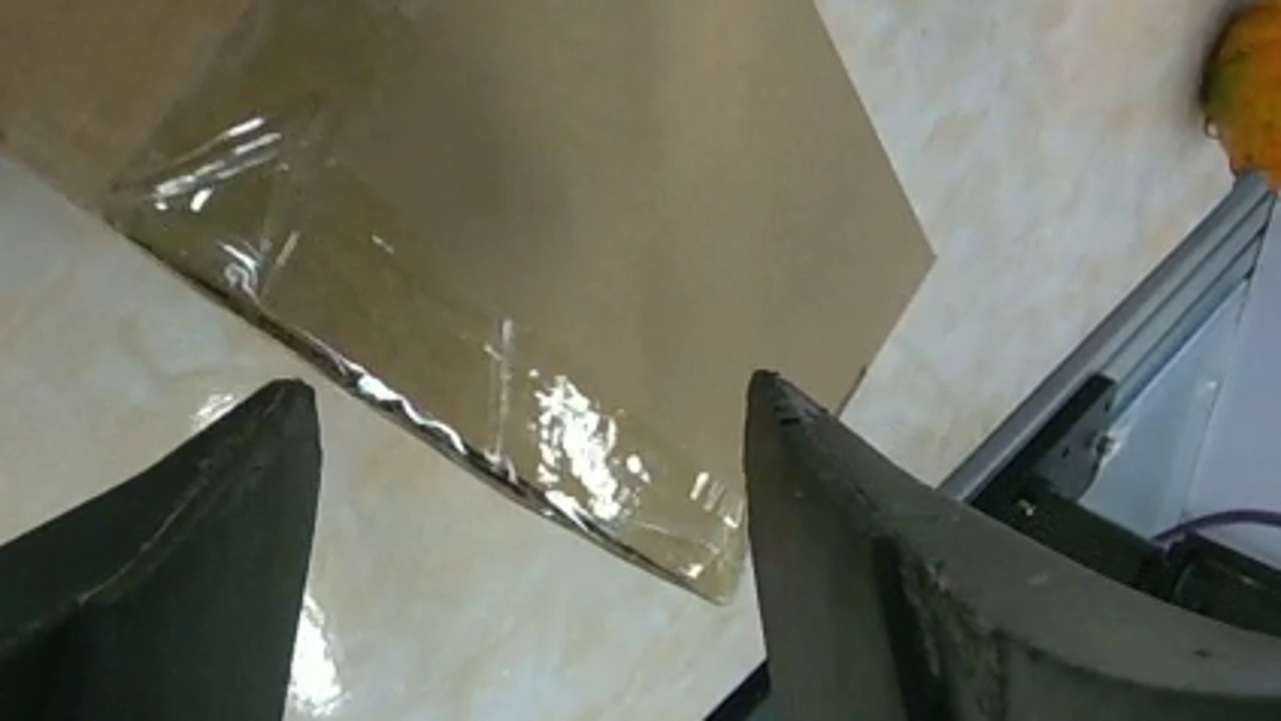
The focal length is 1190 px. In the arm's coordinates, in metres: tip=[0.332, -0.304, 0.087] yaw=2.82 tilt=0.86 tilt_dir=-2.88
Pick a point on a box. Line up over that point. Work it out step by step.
Box: pixel (404, 13)
Going straight down, the gripper lands at: (433, 356)
Offset right in the picture ≈ -0.003 m
Offset up in the picture ≈ 0.048 m
Picture right, in the arm's axes = (cos(yaw), sin(yaw)) = (cos(2.82), sin(2.82)) = (-0.949, 0.316)
Picture up, in the arm's axes = (-sin(yaw), cos(yaw)) = (-0.316, -0.949)
Move = offset right × picture right + offset up × picture up = -0.003 × (-0.949, 0.316) + 0.048 × (-0.316, -0.949) = (-0.012, -0.046) m
Target = tip + move = (0.332, -0.304) + (-0.012, -0.046) = (0.320, -0.350) m
Distance to move = √((-0.012)² + (-0.046)²) = 0.048 m
Lined up already (within 0.02 m)? 0.048 ≥ 0.02, so no
